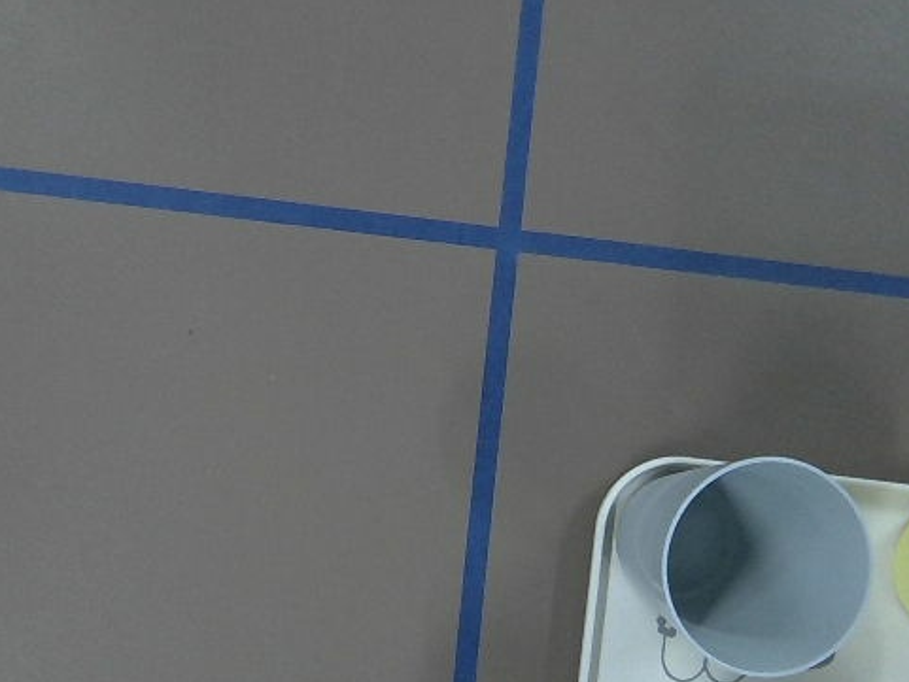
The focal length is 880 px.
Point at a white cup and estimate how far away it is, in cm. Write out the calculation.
Pixel: (753, 548)
Opposite edges: (675, 624), (836, 484)
Size in pixels = sqrt((836 - 675)^2 + (624 - 484)^2) = 213 px
Physical size ≈ 8.7 cm
Depth = focal length * physical size / size in pixels = 880 * 8.7 / 213 = 35.9 cm
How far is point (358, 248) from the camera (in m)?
0.384
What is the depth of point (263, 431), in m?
0.380
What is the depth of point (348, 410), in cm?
38.3
